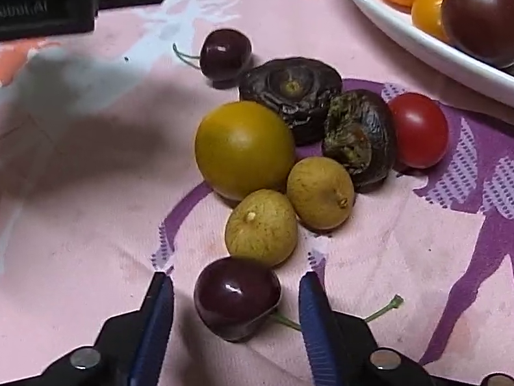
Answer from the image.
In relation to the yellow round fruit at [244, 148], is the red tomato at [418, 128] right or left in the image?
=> Right
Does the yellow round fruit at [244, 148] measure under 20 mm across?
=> Nope
